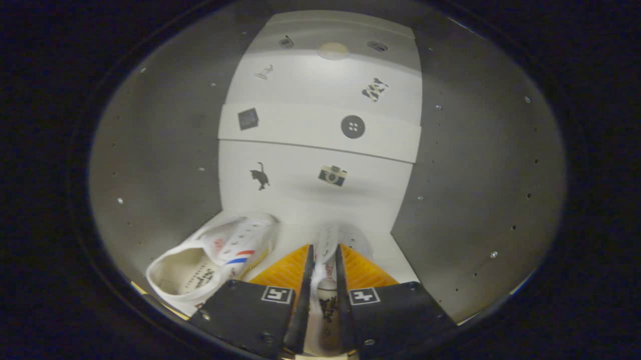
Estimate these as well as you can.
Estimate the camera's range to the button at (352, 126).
20.9 centimetres
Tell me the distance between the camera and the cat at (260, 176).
24.1 centimetres
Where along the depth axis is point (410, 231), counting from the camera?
21.0 centimetres
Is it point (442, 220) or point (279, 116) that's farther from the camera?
Point (279, 116)
